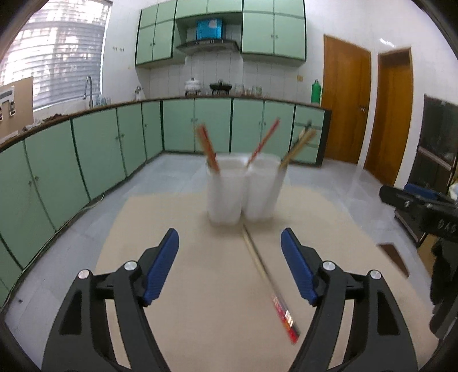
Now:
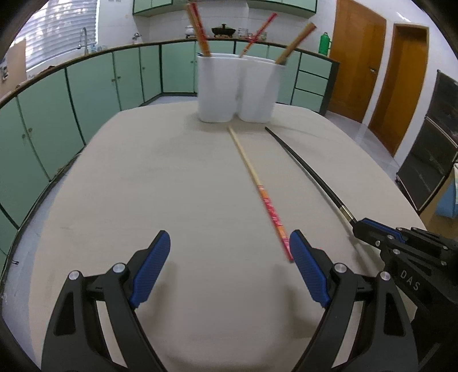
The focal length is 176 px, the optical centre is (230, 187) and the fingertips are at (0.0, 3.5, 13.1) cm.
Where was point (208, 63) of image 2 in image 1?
[218, 180]
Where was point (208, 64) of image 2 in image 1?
[218, 181]
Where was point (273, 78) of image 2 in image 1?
[275, 184]
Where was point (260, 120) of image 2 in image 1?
[264, 216]
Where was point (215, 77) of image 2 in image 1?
[224, 190]
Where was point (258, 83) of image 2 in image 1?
[262, 189]
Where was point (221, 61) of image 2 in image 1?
[230, 179]
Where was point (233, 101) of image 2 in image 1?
[240, 206]
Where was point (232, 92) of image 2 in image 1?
[239, 200]
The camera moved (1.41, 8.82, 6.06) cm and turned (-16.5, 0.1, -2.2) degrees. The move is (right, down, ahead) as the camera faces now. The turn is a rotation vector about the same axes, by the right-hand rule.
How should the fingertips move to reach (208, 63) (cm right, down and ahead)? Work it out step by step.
In image 1: (218, 180)
Lens distortion: too large to triangulate
Depth by eye ~ 21.2 cm
Right of the camera ~ -3.3 cm
Down from the camera ~ -18.5 cm
Offset = (right, down, depth) - fingertips = (-3.3, -18.5, 21.2) - (0.0, 3.5, 13.1) = (-3.3, -22.0, 8.1) cm
If I closed now, would that point be between the fingertips? no
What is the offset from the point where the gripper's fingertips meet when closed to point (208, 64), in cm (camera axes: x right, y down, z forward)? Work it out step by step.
In image 1: (218, 181)
Lens distortion: too large to triangulate
Depth by eye ~ 21.4 cm
Right of the camera ~ -3.3 cm
Down from the camera ~ -18.4 cm
Offset = (right, down, depth) - fingertips = (-3.3, -18.4, 21.4) - (0.0, 3.5, 13.1) = (-3.3, -21.9, 8.3) cm
If I closed now, would that point be between the fingertips? no
